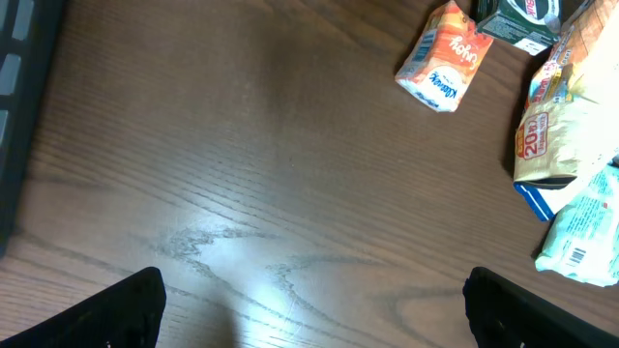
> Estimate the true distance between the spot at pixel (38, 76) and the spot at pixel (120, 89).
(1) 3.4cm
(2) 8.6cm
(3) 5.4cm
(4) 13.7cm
(3) 5.4cm
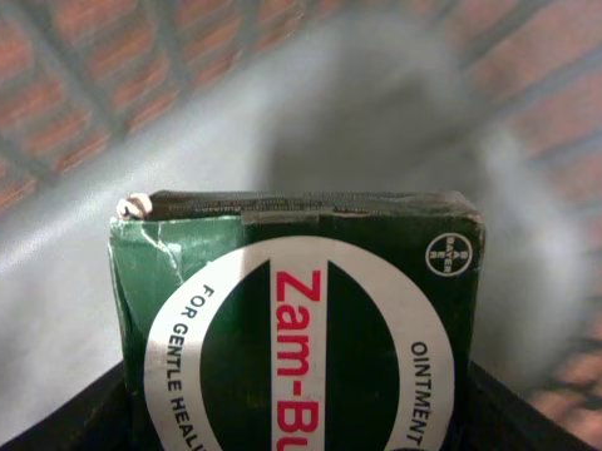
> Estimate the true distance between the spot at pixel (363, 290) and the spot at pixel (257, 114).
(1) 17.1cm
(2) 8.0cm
(1) 17.1cm
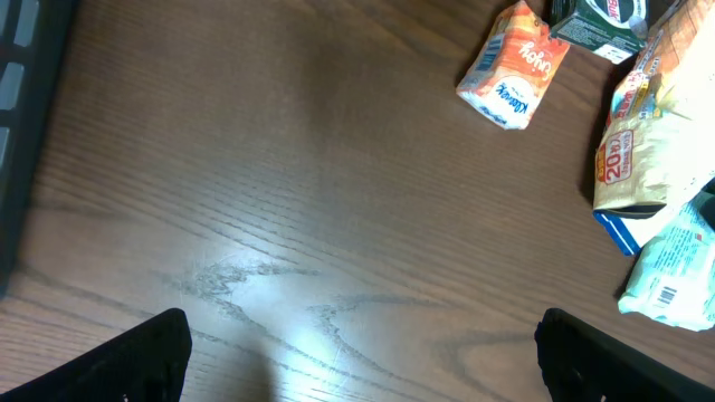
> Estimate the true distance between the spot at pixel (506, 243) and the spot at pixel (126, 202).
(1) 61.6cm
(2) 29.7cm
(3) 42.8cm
(2) 29.7cm
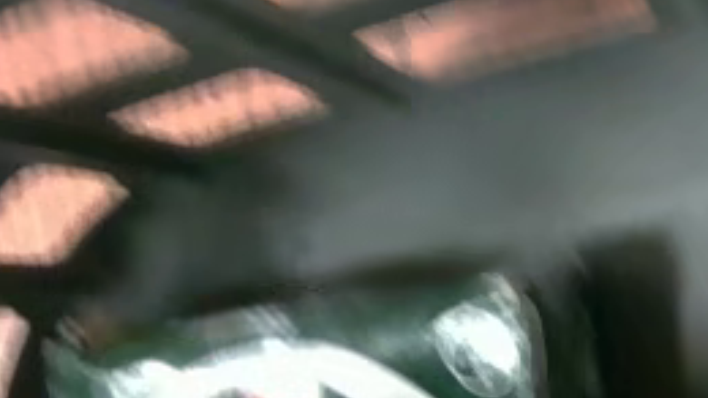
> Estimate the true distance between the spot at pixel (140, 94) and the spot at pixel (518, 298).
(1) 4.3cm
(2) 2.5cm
(1) 4.3cm
